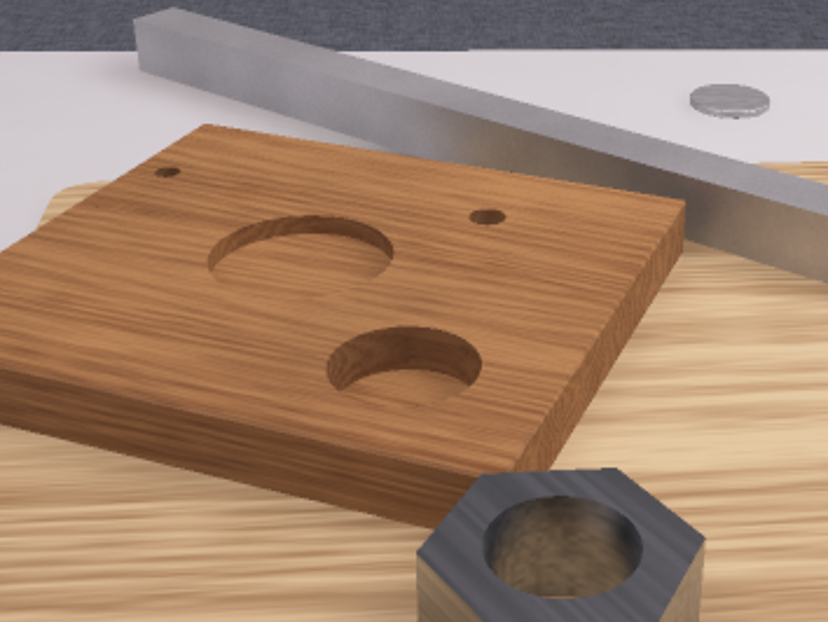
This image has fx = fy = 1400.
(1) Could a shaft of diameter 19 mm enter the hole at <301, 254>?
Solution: yes
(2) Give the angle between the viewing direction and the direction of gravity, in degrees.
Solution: approximately 61 deg
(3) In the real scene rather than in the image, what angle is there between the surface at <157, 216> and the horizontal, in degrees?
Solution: approximately 0 deg
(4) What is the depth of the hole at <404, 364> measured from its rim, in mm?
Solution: approximately 9 mm
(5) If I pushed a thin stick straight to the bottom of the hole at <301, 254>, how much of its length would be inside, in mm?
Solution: approximately 4 mm
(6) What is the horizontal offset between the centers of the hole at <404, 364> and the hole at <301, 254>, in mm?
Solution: approximately 44 mm
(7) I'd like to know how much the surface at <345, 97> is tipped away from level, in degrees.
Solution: approximately 90 deg
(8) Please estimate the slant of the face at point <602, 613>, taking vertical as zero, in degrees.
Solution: approximately 90 deg
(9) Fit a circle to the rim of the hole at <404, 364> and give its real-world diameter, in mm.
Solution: approximately 25 mm
